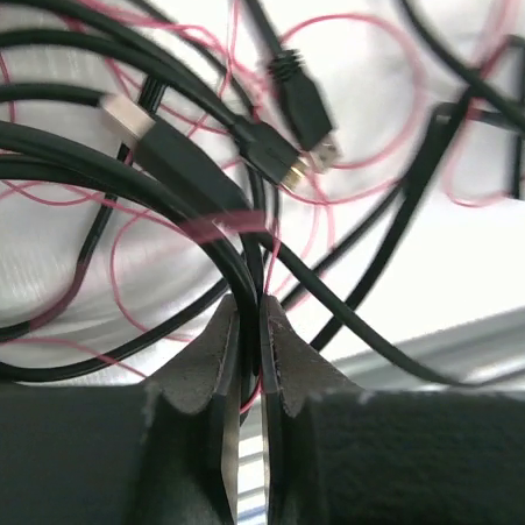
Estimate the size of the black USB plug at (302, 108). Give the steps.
Physical span ≈ 4.6 cm
Edge pixels: (276, 55), (331, 164)
Apparent span = √((331 − 276)² + (164 − 55)²) = 122 px
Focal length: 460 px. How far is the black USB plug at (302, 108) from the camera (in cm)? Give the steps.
Depth = focal length × physical span ÷ apparent span = 460 × 4.6 ÷ 122 = 17.3 cm
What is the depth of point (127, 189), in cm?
10.5
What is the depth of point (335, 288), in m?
0.217
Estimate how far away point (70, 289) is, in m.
0.177
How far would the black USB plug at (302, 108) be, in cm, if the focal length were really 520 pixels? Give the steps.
Depth = focal length × physical span ÷ apparent span = 520 × 4.6 ÷ 122 = 19.6 cm
